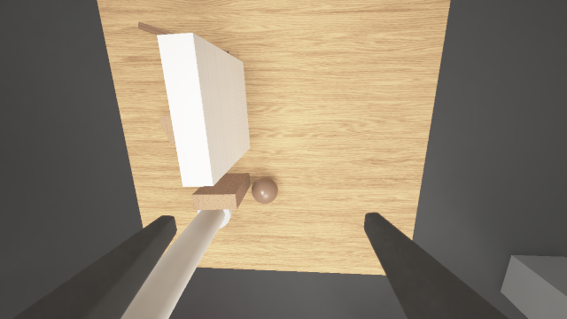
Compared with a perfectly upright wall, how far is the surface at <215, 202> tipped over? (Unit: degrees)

90

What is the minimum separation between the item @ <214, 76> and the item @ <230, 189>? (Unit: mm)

67

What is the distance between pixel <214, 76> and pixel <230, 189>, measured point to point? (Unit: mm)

240

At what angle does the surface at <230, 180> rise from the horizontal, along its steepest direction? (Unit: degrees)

90

